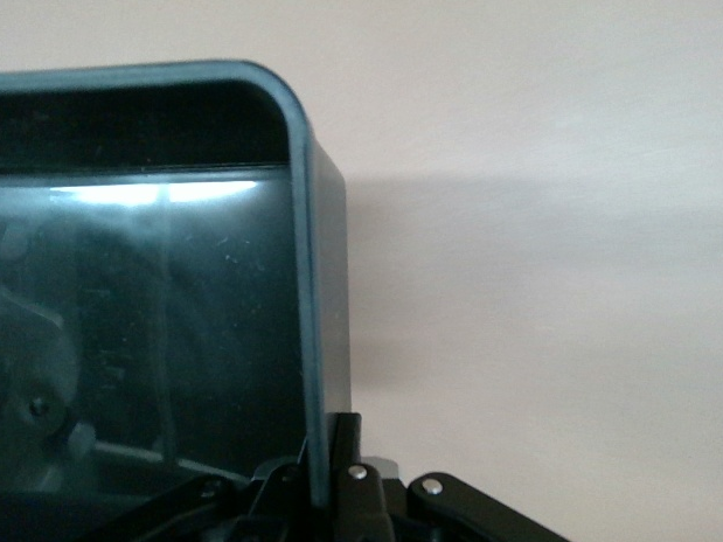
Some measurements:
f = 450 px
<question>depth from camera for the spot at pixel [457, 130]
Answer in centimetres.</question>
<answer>24.3 cm</answer>
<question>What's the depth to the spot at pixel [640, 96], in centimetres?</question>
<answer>23.5 cm</answer>
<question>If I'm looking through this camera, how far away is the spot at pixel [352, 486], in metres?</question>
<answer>0.111 m</answer>
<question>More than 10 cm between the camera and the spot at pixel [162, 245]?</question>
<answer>yep</answer>
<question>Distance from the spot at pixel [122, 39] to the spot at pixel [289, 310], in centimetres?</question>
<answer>18.3 cm</answer>
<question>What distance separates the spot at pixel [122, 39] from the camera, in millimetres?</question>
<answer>246 mm</answer>
